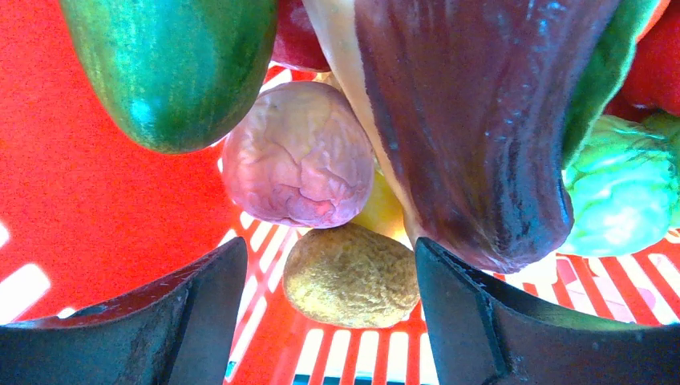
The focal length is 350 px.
Seen from the camera, the eggplant at (474, 120) lies at a depth of eight centimetres.
To be in line with the eggplant at (474, 120), the fingertips should slide three centimetres to the right.
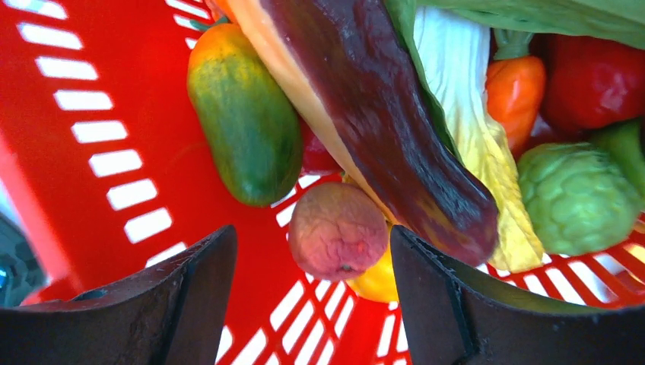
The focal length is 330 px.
Seen from the camera, the green knobbly fruit at (579, 198) lies at a depth of nineteen centimetres.
To be in line with the pale cabbage leaf at (464, 137), the fingertips should slide nine centimetres to the right.
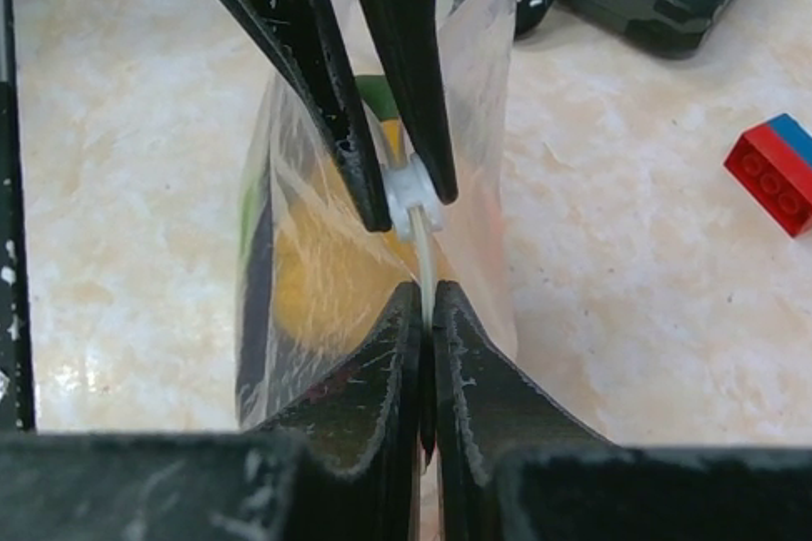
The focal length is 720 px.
Seen from the camera, the zipper at (419, 234) lies at a depth of thirteen centimetres.
To be in line with the red-and-blue brick at (792, 174), the fingertips should slide twenty centimetres to the right.
